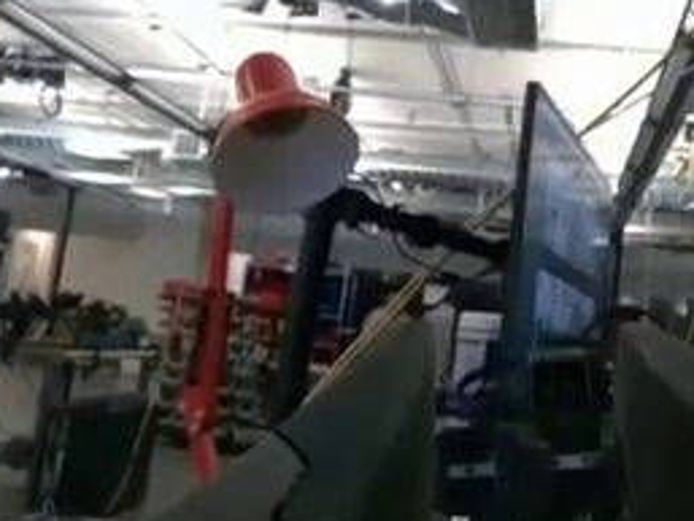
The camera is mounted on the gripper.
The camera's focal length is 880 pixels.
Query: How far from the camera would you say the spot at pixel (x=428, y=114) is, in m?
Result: It's about 4.720 meters away.
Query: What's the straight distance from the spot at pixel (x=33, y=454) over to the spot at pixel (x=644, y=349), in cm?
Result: Just about 426.6 centimeters.
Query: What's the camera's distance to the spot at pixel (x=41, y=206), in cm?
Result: Around 486.8 centimeters.
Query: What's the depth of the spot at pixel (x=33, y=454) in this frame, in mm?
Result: 4044 millimeters, roughly.
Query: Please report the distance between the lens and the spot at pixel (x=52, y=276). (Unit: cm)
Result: Looks like 477.9 centimeters.
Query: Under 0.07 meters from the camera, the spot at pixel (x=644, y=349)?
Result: No.
